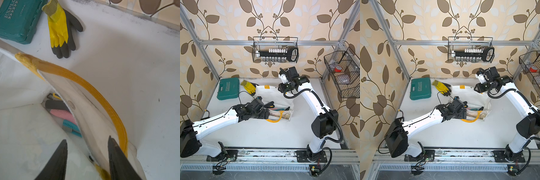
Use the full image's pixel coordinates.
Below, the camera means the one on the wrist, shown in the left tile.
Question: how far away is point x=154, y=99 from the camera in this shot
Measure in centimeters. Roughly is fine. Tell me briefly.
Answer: 31 centimetres or so.

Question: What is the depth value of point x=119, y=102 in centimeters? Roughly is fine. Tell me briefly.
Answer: The camera is 32 centimetres from point x=119, y=102.

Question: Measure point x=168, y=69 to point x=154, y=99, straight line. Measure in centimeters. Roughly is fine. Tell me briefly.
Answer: Close to 10 centimetres.

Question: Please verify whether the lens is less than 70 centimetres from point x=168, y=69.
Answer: yes

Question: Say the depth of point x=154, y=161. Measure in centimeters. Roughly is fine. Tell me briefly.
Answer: Its depth is about 29 centimetres.

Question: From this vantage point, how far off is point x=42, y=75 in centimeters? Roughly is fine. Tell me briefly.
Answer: I'd say 10 centimetres.

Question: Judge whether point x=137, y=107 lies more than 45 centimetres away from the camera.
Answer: no

